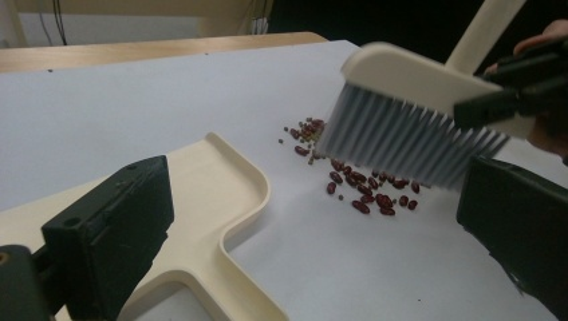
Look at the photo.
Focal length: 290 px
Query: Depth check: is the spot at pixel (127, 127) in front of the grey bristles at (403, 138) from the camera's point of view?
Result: No.
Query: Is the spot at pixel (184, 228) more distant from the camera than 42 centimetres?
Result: No.
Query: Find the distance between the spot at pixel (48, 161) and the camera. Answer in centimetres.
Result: I'd estimate 22.3 centimetres.
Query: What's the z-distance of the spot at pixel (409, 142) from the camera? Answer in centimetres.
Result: Depth: 23.7 centimetres.
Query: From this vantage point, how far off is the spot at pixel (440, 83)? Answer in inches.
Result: The spot at pixel (440, 83) sits about 8.2 inches away.
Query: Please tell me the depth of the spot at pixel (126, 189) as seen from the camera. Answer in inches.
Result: It's about 2.7 inches away.
